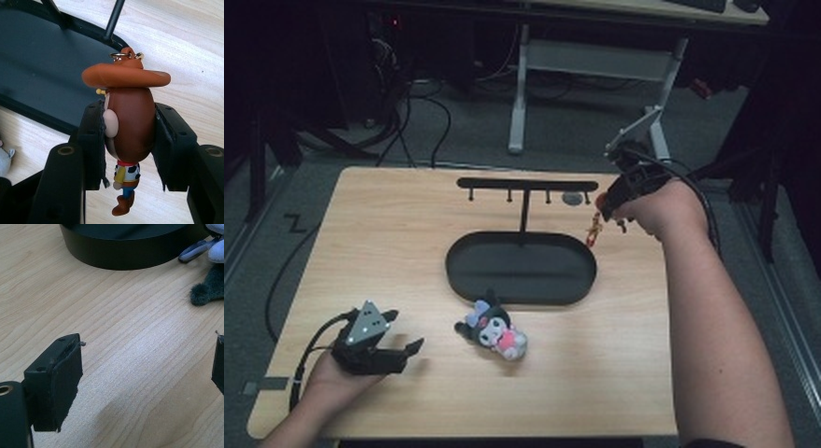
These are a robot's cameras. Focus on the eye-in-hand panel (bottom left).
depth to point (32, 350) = 153 mm
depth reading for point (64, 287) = 190 mm
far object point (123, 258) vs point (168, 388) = point (123, 258)
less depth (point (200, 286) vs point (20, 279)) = point (200, 286)
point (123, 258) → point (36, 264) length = 95 mm
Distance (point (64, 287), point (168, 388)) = 129 mm
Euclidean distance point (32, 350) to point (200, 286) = 137 mm
